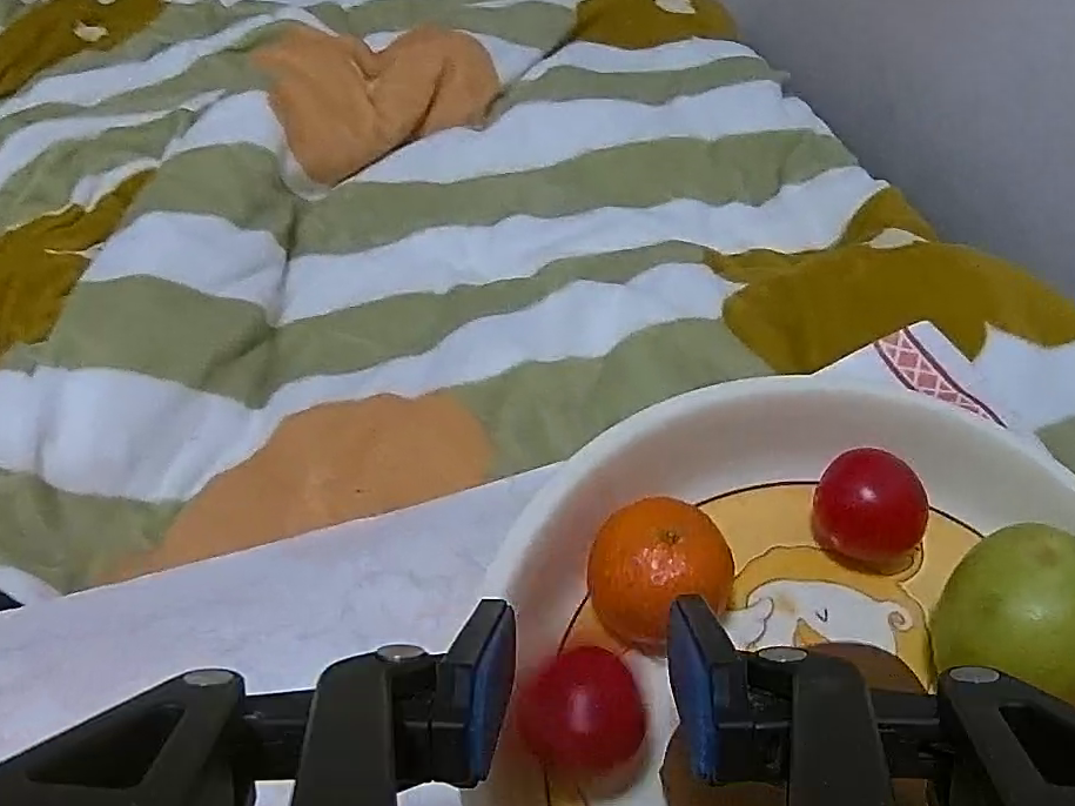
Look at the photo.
Q1. I need the image direction: is the plate at (713,415) up or down from the smooth red fruit at (584,714) in this shot? Return JSON.
A1. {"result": "up"}

Q2. To be horizontally centred in the wrist-camera photo, does the plate at (713,415) need to move right or left? Return JSON.
A2. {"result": "left"}

Q3. Is the smooth red fruit at (584,714) less than 2.3 inches in width? Return JSON.
A3. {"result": true}

